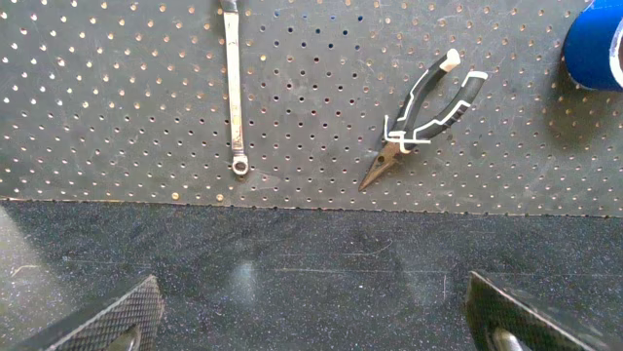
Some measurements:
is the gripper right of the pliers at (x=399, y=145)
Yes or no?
No.
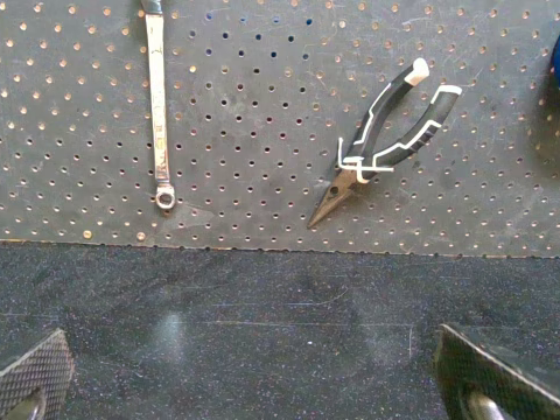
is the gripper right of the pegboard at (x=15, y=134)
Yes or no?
Yes.
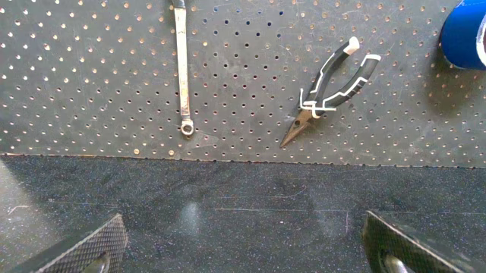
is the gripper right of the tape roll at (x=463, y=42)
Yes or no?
No.
